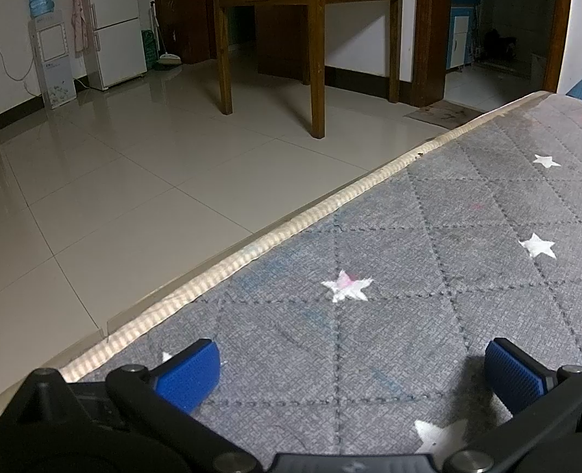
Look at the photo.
Along the camera's viewing axis, point column 29, row 274 is 4 feet out.
For point column 481, row 354 versus point column 170, row 237, closer to the camera is point column 481, row 354.
The distance between the lens and point column 79, row 42 is 11 feet.
From where the picture was taken, point column 302, row 135 is about 7 feet away.
In this image, the depth of point column 186, row 118 is roughly 8 feet.
The segment joining point column 170, row 237 and point column 29, row 274 has a length of 2 feet.
